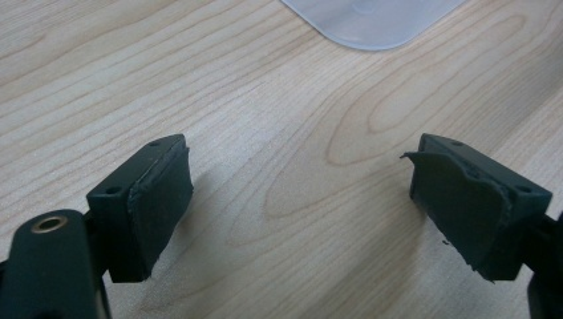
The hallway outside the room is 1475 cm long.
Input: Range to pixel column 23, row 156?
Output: Approximately 109 mm.
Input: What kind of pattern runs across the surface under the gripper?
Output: It has a wood-grain pattern with curved, flowing lines.
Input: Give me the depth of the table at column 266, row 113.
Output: Approximately 116 mm.
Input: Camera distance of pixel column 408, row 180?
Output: Approximately 105 mm.
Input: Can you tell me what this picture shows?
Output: Two dark gripper fingers are held apart over a light wooden surface, with part of a pale, translucent object at the top edge.
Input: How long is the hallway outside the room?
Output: 1475 cm
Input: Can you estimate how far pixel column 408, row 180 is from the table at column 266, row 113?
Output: Approximately 60 mm.
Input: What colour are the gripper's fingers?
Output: Dark, blackish green
